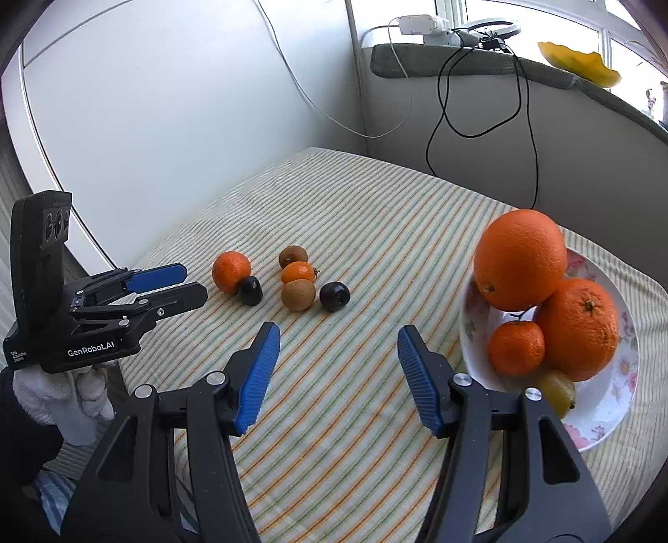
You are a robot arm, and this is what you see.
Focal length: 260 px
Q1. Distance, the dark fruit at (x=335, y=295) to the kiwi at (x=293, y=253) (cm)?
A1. 6.1cm

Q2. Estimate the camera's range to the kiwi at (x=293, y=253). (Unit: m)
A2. 0.230m

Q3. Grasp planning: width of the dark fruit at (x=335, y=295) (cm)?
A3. 2.3cm

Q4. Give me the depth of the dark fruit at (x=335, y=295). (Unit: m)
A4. 0.194m

